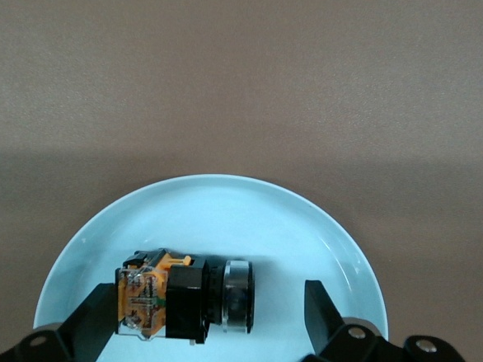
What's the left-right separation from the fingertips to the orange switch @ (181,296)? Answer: Left: 1.3 centimeters
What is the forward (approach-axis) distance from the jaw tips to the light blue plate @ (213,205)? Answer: Approx. 1.1 centimeters
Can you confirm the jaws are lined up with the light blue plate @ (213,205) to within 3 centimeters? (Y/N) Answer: N
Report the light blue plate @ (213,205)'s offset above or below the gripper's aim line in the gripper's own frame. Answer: Up: 4.1 centimeters
